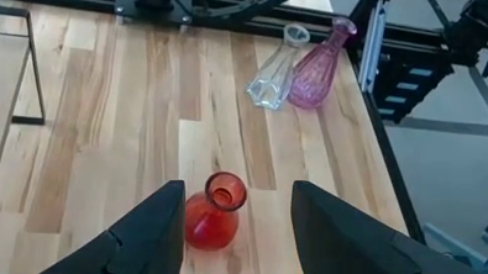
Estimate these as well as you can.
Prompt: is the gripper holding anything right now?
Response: it doesn't look like it, the fingers are open with a round red vase in the gap between them.

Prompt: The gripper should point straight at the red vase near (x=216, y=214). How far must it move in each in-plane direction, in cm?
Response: 0 cm to the left, then 17 cm down

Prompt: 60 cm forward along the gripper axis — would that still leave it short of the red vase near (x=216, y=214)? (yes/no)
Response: no

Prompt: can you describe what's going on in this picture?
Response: a gripper with two dark fingers is over a striped wooden tabletop, with a round red vase between the fingers. a clear glass vase and a pinkish-purple one are together near the far edge of the table. there's some dark equipment around the table edges and a grey floor off to the right.

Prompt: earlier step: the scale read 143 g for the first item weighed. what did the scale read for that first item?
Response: 143 g

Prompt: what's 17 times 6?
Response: 102

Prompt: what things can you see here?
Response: i can see a red vase, a clear glass vase, a pinkish-purple vase, a wooden tabletop, two dark gripper fingers and some black equipment at the edges.

